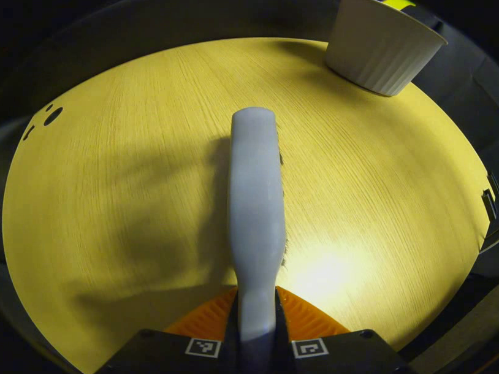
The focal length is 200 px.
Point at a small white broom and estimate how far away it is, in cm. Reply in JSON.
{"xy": [254, 200], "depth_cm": 11.9}
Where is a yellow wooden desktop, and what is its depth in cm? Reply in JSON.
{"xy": [111, 192], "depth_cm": 15.0}
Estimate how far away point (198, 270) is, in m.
0.140
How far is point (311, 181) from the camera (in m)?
0.174
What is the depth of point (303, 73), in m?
0.242
